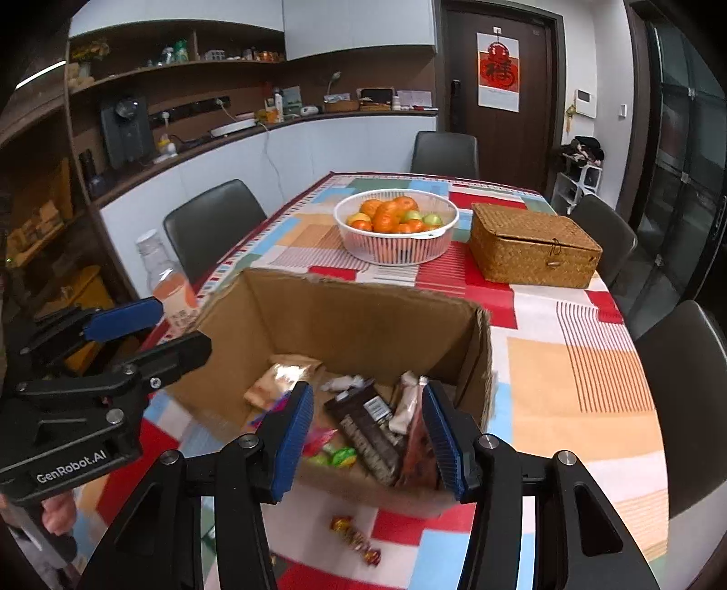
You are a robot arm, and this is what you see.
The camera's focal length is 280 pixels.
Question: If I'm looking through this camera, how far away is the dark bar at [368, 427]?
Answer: 26.2 cm

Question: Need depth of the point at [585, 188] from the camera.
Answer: 137.0 cm

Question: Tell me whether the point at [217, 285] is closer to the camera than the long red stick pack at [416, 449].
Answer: nope

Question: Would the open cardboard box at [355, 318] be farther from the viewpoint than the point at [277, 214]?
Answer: nope

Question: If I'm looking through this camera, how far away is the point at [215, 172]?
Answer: 101.5 cm

